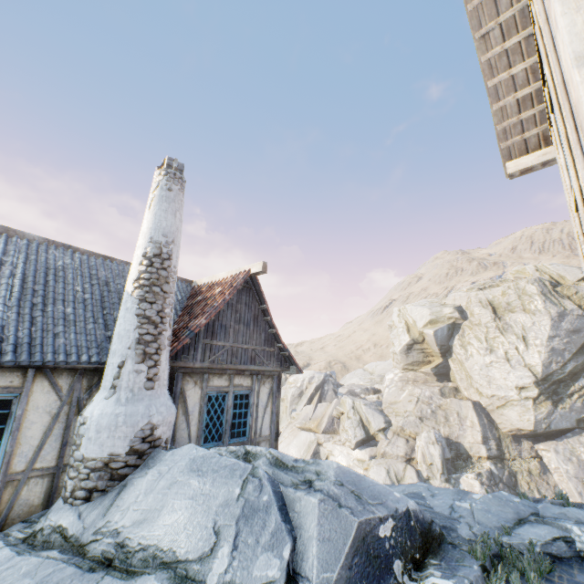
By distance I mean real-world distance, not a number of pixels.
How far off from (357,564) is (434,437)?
84.8 feet

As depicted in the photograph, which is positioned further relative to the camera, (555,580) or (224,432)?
(224,432)

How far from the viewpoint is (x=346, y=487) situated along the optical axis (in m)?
4.62

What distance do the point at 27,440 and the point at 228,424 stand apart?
162 inches

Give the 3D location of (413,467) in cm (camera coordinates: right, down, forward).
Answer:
(1027, 1481, 2462)

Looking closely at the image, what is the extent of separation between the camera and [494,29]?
5.07 m

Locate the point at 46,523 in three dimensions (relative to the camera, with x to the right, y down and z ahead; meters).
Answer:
(-3.97, 3.74, 4.71)

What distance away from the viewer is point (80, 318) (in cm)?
651

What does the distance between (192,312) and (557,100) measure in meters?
8.00

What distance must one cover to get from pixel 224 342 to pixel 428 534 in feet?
19.0

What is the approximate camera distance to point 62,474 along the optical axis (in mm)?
5613

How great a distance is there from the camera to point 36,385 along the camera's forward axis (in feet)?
18.0

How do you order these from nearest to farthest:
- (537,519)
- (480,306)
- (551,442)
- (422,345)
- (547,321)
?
(537,519) < (551,442) < (547,321) < (480,306) < (422,345)

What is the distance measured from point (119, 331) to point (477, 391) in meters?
32.2

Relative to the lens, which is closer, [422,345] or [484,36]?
[484,36]

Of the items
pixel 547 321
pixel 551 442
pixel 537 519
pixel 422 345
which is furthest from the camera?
pixel 422 345

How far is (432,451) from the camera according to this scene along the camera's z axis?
24453 millimetres

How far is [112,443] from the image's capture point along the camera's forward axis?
16.8ft

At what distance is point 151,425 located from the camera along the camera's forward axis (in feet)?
18.2

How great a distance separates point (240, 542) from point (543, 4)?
6368 millimetres

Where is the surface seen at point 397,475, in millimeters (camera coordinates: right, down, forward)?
(8753, 15270, 24250)

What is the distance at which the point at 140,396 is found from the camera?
5.66 metres

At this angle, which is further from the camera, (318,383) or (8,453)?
(318,383)
